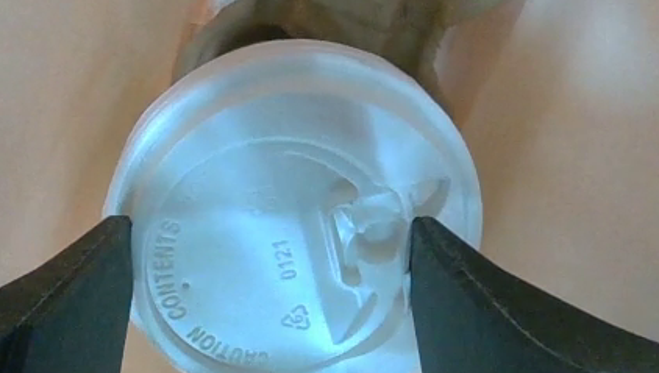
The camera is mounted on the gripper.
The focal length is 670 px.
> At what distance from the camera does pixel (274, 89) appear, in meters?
About 0.136 meters.
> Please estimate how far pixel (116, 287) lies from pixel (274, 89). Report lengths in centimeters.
About 4.9 centimeters.
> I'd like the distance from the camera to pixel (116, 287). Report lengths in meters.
About 0.122 meters.
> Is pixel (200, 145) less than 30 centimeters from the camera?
Yes.
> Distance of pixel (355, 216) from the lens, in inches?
About 5.7 inches.
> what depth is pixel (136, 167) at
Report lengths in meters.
About 0.141 meters.
